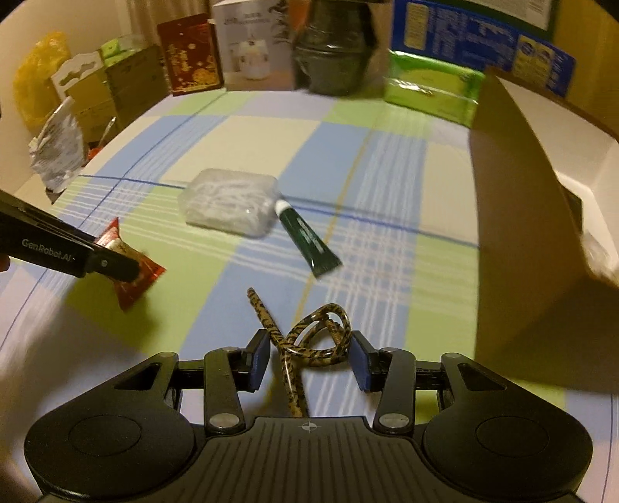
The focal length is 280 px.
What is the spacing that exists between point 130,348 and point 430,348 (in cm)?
21.5

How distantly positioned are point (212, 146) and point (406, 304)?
0.301m

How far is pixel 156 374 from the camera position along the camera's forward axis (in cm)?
7.9

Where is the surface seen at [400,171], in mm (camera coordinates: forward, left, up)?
(290, -100, 105)

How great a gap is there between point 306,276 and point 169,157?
261 millimetres

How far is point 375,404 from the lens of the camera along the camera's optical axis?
15.9 cm

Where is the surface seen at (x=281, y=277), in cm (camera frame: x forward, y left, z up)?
(21.8, 2.0, -0.7)

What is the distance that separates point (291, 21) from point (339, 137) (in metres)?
0.231

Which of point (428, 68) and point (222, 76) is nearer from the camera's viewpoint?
point (428, 68)

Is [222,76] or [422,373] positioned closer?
[422,373]

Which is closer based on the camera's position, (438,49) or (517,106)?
(517,106)

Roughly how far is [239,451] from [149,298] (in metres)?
0.197

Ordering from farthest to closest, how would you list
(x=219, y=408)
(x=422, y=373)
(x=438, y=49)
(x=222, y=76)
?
(x=222, y=76) → (x=438, y=49) → (x=422, y=373) → (x=219, y=408)

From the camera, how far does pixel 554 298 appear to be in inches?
3.62

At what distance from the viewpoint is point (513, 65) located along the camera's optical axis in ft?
0.816

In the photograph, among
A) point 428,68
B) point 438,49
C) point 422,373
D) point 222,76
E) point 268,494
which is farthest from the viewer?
point 222,76

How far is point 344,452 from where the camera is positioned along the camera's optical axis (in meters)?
0.049

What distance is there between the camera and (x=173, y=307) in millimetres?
203

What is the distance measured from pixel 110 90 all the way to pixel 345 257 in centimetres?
111.8

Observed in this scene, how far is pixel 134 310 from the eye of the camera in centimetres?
20.1

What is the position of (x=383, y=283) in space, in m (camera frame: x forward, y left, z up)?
(0.212, -0.057, -0.011)

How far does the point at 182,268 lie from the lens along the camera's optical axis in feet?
0.738

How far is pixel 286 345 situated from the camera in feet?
0.550
